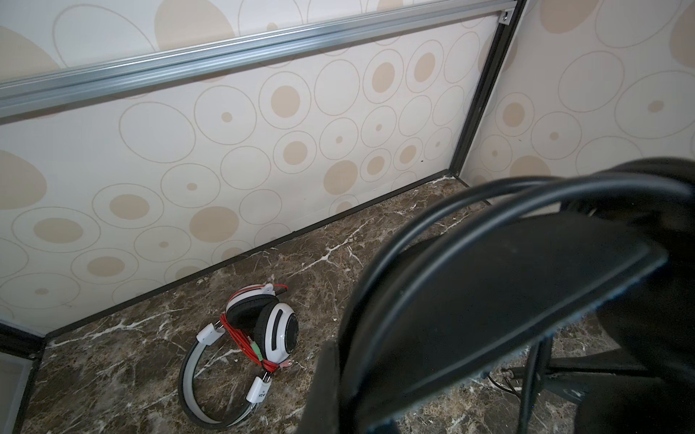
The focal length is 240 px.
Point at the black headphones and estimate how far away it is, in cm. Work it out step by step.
Location: (264, 318)
Edges: (198, 332), (271, 376)
Span in the image = √((271 − 198)² + (376 − 332)²) = 85 px
Actual span ≈ 16.0 cm
Depth = focal length × actual span ÷ span in the image = 240 × 16.0 ÷ 85 = 45.2 cm
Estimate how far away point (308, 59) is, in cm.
44.4
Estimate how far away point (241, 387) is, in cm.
45.0
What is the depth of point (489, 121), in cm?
70.6
